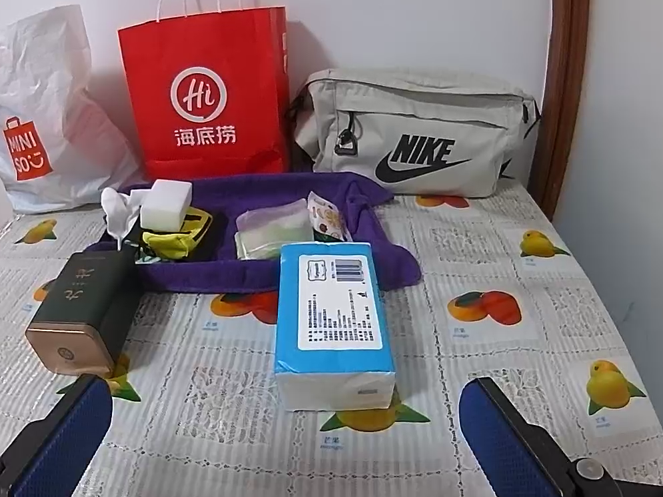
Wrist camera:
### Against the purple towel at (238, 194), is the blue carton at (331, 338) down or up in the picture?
down

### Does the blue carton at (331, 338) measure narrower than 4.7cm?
no

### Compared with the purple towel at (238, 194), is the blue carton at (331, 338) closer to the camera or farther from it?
closer

